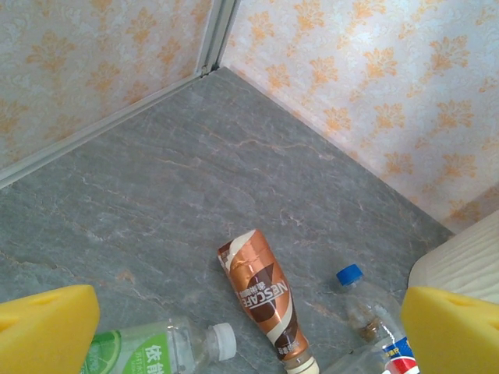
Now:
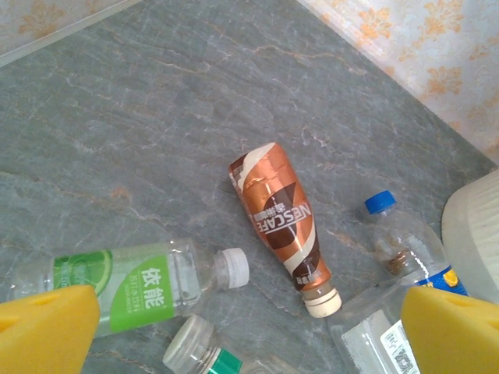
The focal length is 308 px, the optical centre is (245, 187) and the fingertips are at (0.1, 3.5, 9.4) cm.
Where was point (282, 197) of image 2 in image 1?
[263, 276]
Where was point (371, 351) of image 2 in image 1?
out of view
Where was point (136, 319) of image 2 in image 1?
out of view
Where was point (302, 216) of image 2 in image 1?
[280, 292]
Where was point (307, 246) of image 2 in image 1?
[286, 319]
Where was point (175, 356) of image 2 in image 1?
out of view
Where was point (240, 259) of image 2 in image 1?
[228, 333]
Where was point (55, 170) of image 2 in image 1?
[70, 258]
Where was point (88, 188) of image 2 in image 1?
[97, 272]
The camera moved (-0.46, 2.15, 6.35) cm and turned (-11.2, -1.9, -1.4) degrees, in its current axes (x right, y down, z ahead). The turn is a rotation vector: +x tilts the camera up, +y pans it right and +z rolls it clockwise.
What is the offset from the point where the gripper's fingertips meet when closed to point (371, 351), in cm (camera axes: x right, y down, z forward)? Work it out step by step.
In image 1: out of view, so can't triangulate
Estimated depth ≈ 24.9 cm
Right of the camera ≈ 10.3 cm
Down from the camera ≈ 13.5 cm
From the fingertips = (right, down, depth) - fingertips = (10.3, 13.5, 24.9) - (0.1, 3.5, 9.4) = (10.2, 10.0, 15.5) cm
Between the fingers? no
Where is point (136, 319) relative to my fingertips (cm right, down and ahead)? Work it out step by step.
In image 1: out of view, so can't triangulate
Estimated depth ≈ 20.1 cm
Right of the camera = (x - centre x) × depth / focal length = (136 - 245) × 20.1 / 308 = -7.1 cm
Down from the camera = (y - centre y) × depth / focal length = (319 - 187) × 20.1 / 308 = 8.6 cm
From the fingertips = (right, down, depth) - fingertips = (-7.1, 8.6, 20.1) - (0.1, 3.5, 9.4) = (-7.2, 5.1, 10.7) cm
Between the fingers? no
